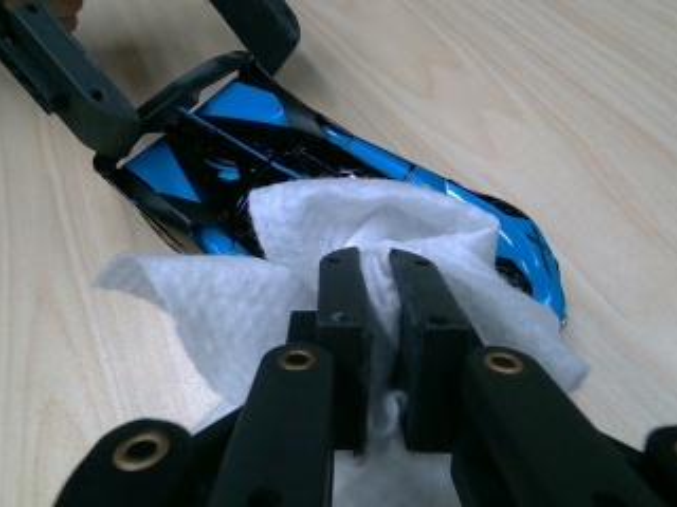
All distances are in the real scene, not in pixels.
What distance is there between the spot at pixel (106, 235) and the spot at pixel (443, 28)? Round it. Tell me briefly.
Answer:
roughly 18 cm
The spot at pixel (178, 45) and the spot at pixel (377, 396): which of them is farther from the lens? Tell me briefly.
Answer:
Looks like the spot at pixel (178, 45).
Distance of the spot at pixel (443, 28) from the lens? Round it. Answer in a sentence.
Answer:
That's 22 cm.
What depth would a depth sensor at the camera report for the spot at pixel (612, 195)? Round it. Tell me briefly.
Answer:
Maybe 16 cm.
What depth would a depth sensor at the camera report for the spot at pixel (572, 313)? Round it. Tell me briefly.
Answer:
About 14 cm from the camera.
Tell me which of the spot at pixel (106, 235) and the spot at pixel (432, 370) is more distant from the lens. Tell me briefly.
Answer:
The spot at pixel (106, 235).
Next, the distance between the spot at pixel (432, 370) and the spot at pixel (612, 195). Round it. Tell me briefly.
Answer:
Somewhere around 12 cm.
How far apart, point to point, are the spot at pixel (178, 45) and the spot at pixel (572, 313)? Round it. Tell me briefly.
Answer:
Best guess: 22 cm.
